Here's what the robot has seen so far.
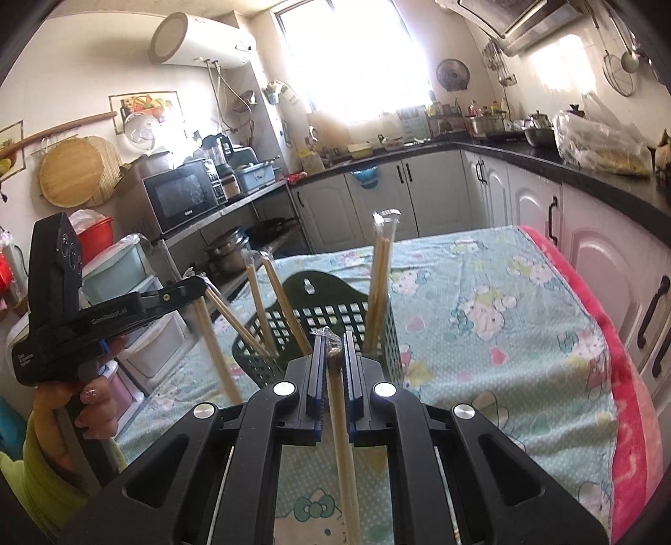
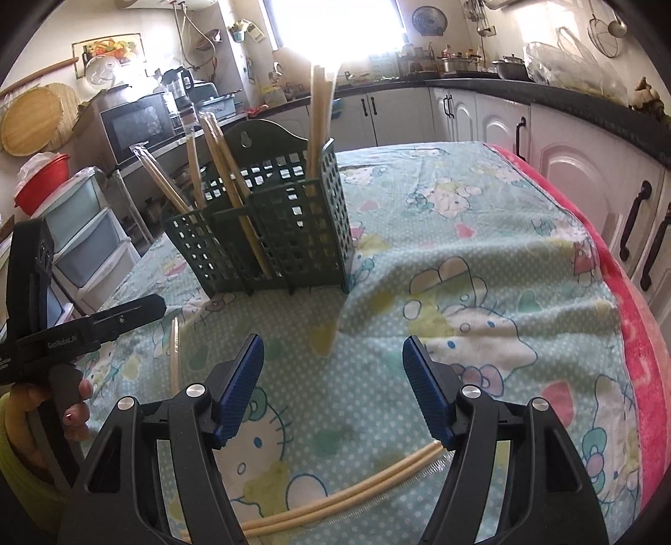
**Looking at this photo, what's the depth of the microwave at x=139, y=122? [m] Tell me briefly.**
Roughly 0.717 m from the viewpoint.

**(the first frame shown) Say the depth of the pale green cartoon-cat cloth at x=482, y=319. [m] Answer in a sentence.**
The pale green cartoon-cat cloth at x=482, y=319 sits about 0.333 m away.

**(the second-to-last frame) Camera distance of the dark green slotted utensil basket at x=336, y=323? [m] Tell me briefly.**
Maybe 0.284 m.

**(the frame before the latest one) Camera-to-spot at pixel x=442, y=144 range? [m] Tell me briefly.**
Roughly 1.413 m.

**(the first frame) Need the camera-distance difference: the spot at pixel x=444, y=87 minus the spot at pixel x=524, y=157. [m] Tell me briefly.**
Around 1.061 m, I think.

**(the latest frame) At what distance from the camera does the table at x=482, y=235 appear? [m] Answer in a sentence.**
I'd say 0.245 m.

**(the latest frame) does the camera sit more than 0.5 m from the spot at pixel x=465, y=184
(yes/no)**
No

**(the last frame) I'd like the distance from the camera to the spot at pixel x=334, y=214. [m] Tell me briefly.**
Looks like 0.210 m.

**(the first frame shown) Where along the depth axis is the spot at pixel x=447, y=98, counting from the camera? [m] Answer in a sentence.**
The depth is 1.601 m.

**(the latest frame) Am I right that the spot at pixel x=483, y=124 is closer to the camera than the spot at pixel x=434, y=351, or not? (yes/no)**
No

